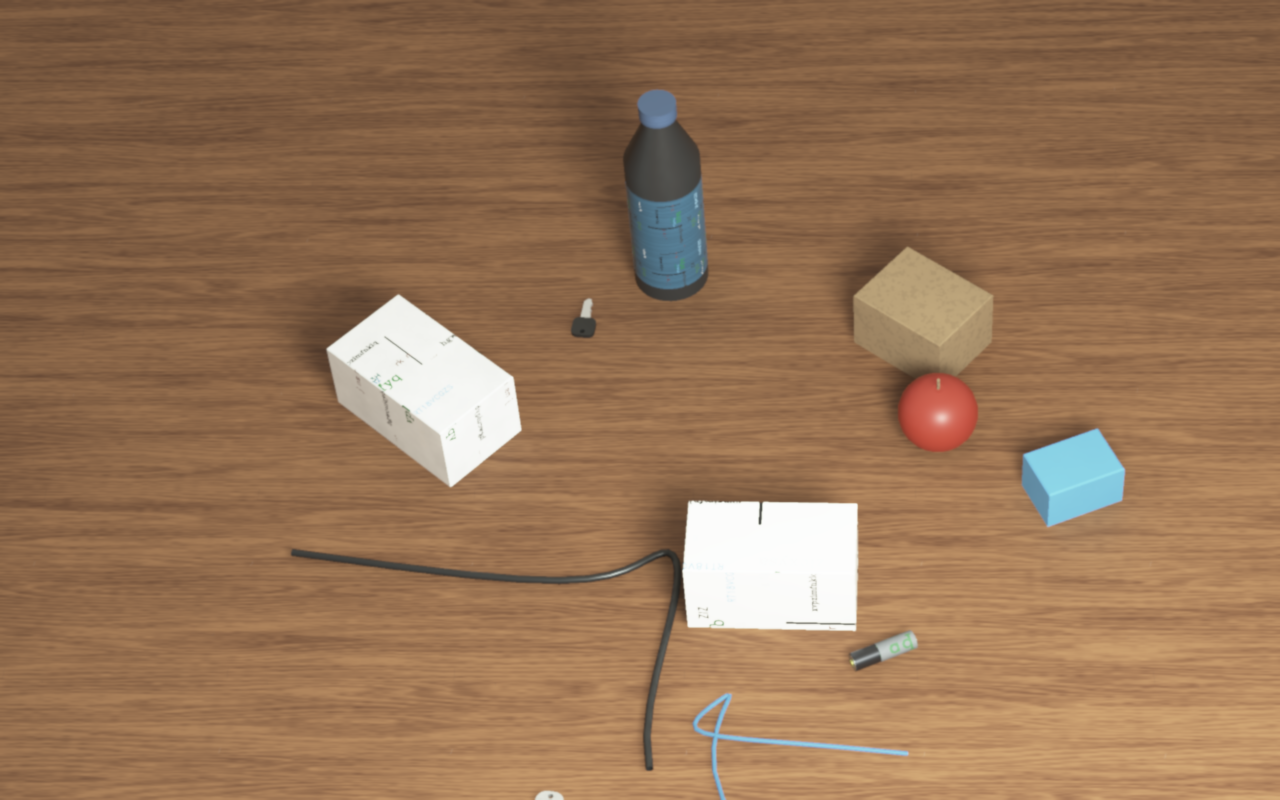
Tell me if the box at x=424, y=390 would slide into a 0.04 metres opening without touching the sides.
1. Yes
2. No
2
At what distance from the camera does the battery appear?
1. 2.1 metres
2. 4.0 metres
1
